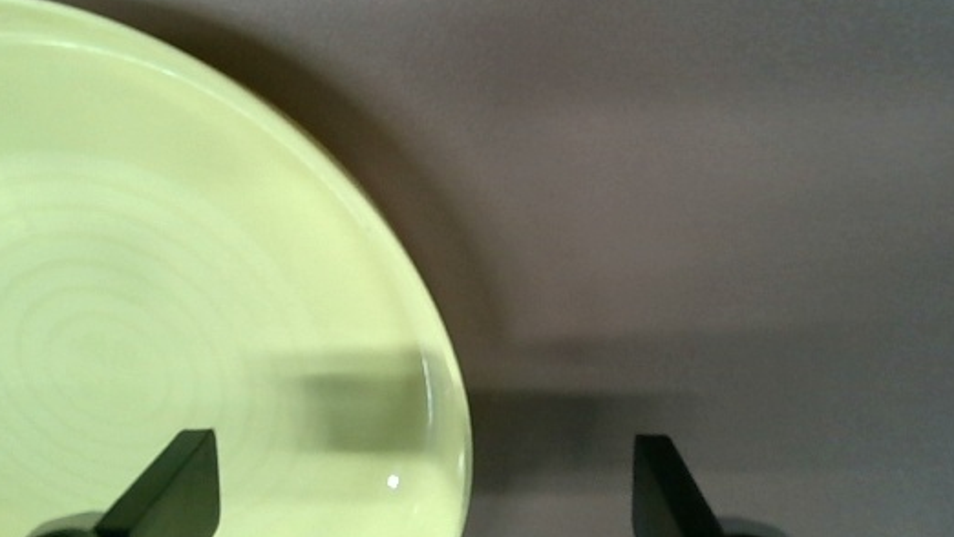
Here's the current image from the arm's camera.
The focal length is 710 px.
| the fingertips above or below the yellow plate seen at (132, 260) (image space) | below |
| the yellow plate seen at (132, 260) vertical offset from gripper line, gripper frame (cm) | up 4.5 |
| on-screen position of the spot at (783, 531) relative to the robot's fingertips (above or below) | below |
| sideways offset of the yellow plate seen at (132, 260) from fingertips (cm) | left 6.7 |
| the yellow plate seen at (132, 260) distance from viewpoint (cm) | 15.8 |
